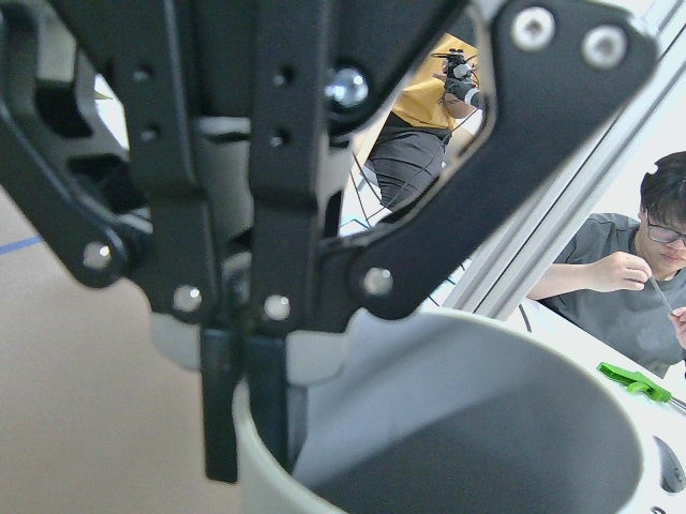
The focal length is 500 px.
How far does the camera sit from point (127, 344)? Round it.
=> 17 inches
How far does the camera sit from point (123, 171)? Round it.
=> 4 inches
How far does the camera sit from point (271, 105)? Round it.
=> 3 inches
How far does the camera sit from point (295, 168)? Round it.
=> 3 inches
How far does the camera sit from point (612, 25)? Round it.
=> 3 inches
